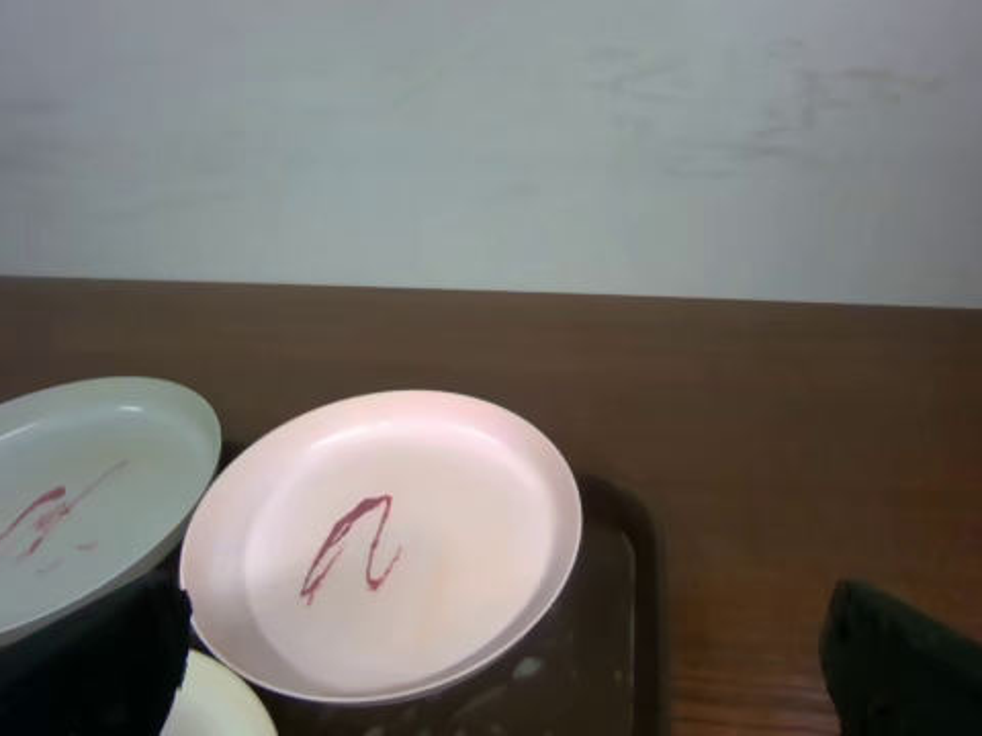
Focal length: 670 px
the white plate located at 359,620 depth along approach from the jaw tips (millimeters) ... 148
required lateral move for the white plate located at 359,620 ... left
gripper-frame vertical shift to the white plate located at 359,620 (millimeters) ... down by 154
